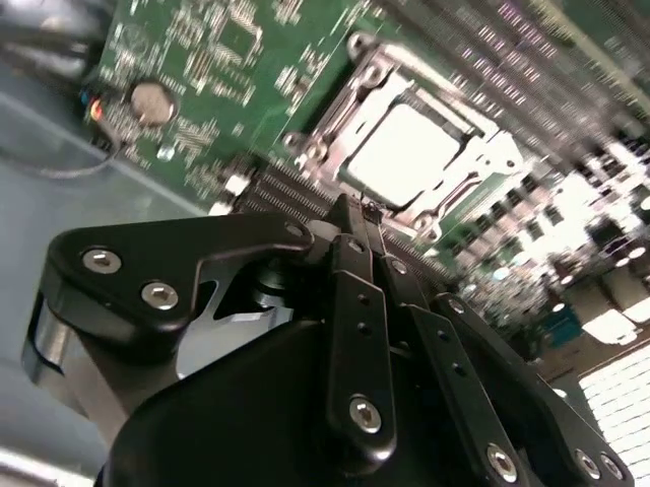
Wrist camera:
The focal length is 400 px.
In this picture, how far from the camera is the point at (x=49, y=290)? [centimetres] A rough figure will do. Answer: 7 centimetres.
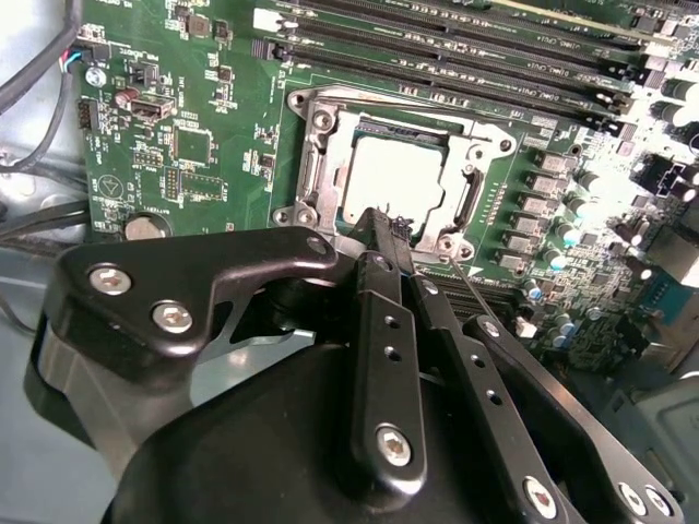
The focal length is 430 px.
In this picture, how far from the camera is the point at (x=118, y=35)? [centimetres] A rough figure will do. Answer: 18 centimetres.
